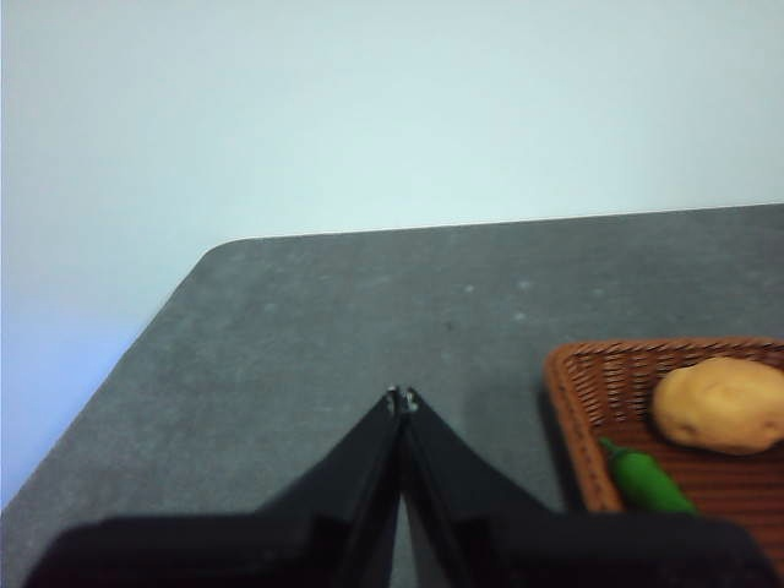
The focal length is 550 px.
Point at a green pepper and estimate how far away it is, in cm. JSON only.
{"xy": [649, 482], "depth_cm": 33.9}
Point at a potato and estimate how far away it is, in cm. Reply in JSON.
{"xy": [722, 406], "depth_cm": 36.4}
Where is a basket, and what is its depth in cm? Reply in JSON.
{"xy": [576, 406], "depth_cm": 37.4}
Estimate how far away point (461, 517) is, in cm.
7.6
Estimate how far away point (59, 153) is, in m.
0.750
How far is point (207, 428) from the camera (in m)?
0.472
